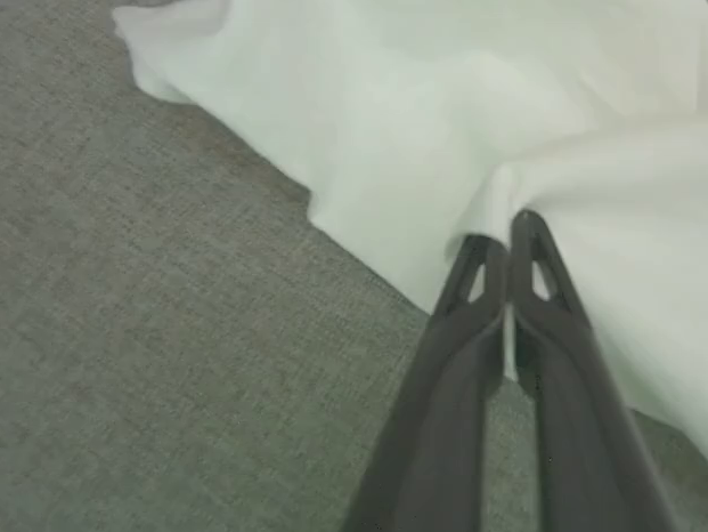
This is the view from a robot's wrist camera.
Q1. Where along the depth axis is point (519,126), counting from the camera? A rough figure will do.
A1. About 147mm.

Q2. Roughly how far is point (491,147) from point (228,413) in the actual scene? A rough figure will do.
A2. About 90mm.

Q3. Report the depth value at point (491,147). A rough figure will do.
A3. About 147mm.

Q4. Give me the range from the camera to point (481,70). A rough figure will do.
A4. About 151mm.

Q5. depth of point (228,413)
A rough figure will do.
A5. About 134mm.

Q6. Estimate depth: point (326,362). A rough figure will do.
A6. About 136mm.

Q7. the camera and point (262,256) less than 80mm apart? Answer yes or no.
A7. No.

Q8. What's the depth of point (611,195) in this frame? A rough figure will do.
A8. About 129mm.

